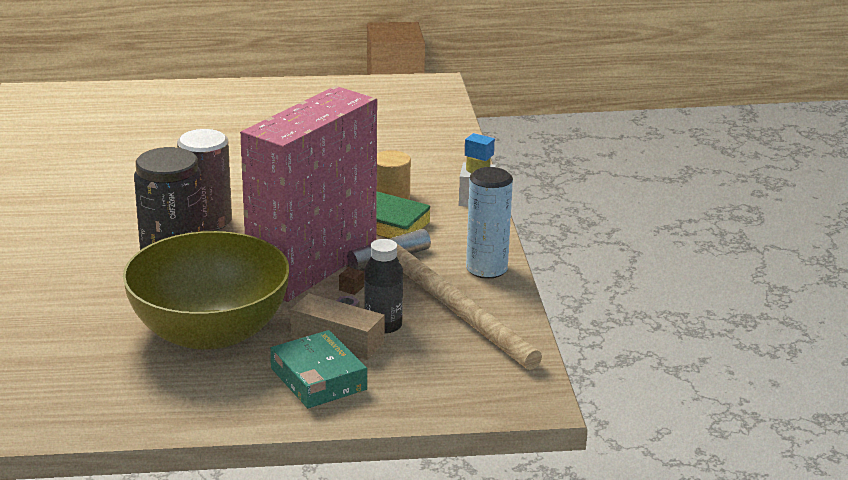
The depth at the hammer at (451,296) is 1.7 m.
Along the camera's viewing axis, the can at (212,174) is 1.9 m out.
The Euclidean distance from the block at (479,147) to the jar at (167,194) measures 0.4 m.
Comparing the block at (479,147) with point (352,466), the object at greater depth is point (352,466).
In this photo, of the jar at (167,194) and point (80,441), the more distant one is the jar at (167,194).
Of point (523,374) and point (382,230), the camera is farther from point (382,230).
